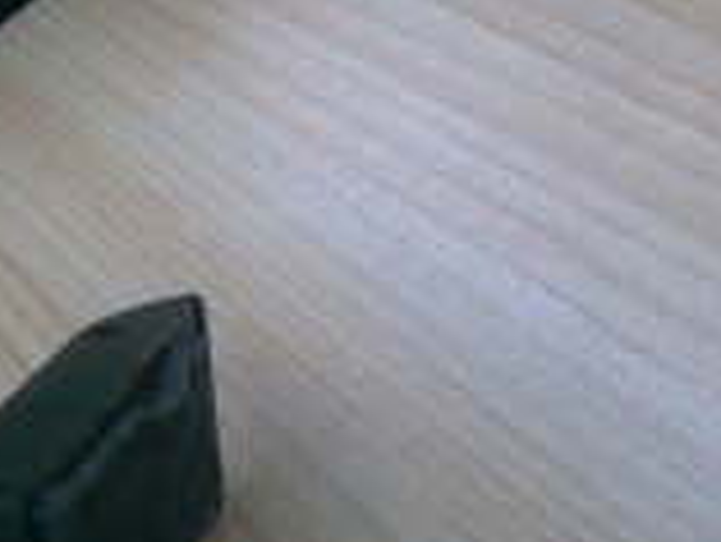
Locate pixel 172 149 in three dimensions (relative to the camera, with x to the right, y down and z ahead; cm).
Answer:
(-2.3, -1.5, 13.0)

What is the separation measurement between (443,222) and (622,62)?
0.113ft

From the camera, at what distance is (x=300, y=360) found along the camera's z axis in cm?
11.3

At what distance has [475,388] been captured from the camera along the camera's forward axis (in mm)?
109

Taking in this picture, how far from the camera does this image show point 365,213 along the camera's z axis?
12.2 centimetres

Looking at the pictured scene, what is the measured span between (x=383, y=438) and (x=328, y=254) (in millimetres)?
24

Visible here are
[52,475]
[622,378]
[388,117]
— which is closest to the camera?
[52,475]

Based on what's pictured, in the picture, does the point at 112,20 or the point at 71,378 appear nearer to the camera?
the point at 71,378

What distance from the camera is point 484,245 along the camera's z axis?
0.386 ft

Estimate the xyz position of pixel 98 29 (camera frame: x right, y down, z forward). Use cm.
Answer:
(-3.5, -3.3, 14.2)

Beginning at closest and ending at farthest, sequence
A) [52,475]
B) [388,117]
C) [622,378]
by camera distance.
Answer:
[52,475] < [622,378] < [388,117]

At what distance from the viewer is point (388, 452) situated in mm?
106

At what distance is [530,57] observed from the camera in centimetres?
13.2

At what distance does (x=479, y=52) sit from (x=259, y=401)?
0.055 metres

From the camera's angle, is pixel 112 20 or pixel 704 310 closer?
pixel 704 310

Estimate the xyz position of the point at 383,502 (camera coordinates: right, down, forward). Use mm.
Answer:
(3, 24, 104)

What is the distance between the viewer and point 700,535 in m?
0.098

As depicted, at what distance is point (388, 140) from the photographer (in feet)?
0.417

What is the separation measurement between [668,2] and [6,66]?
90 mm

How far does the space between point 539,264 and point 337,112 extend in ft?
0.111

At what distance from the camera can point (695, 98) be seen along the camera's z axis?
0.411 feet

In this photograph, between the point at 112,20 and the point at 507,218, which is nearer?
the point at 507,218
